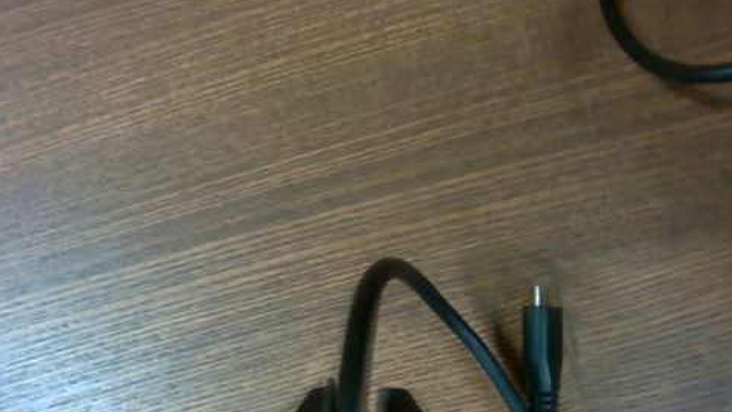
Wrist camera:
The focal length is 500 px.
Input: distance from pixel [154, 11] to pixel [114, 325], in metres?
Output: 0.136 m
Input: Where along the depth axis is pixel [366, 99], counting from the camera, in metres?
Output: 0.203 m
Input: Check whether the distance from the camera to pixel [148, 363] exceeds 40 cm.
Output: no
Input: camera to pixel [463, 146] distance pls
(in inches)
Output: 7.7 in
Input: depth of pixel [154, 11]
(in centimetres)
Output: 22.3 cm
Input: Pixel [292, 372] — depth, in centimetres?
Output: 17.8 cm
